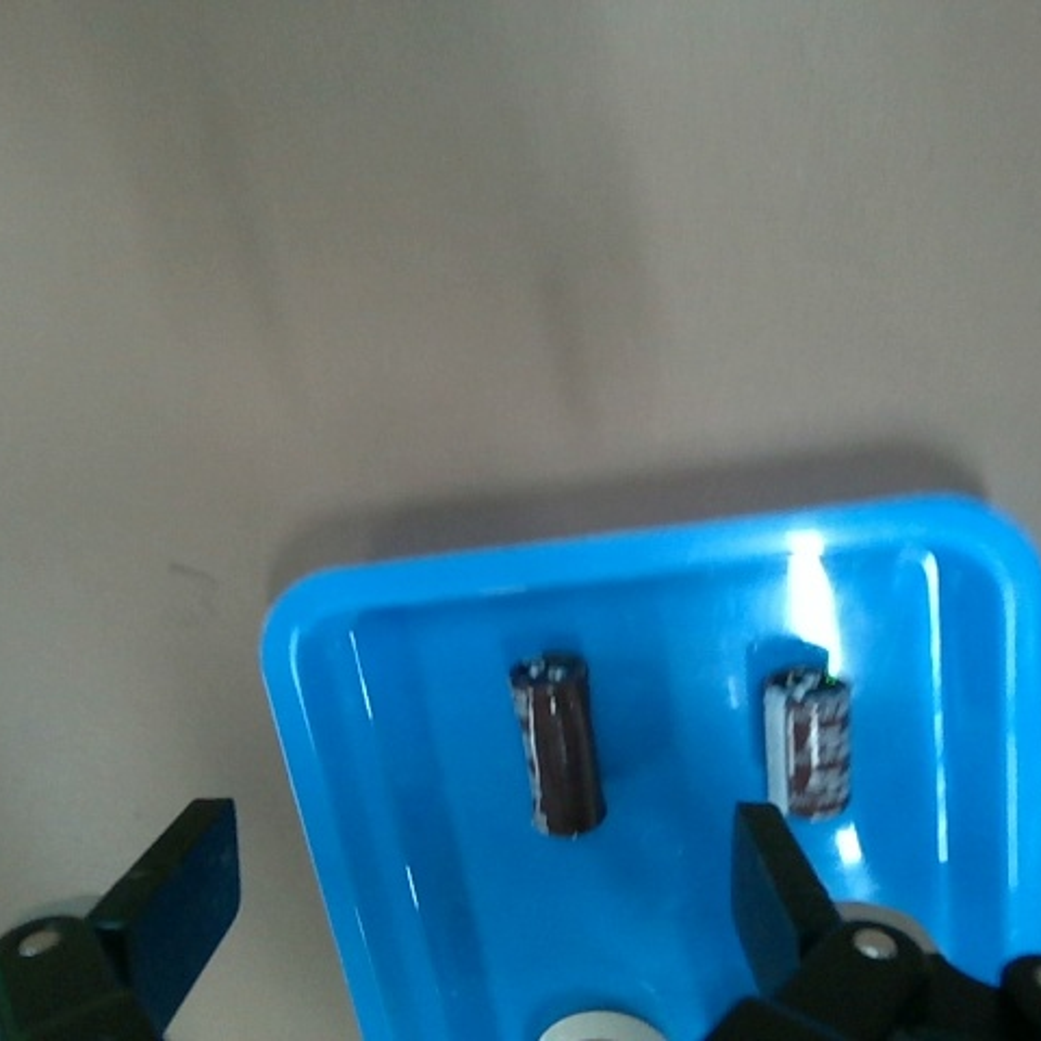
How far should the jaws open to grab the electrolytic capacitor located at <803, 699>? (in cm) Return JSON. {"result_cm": 2.7}
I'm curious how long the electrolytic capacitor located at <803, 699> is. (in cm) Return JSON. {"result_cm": 5.2}
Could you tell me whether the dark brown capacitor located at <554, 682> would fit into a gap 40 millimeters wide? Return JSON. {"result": true}
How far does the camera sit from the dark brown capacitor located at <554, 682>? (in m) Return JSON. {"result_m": 0.290}
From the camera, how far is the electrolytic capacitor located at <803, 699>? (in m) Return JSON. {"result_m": 0.282}
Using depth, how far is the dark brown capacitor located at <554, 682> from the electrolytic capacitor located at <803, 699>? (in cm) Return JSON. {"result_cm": 8.4}
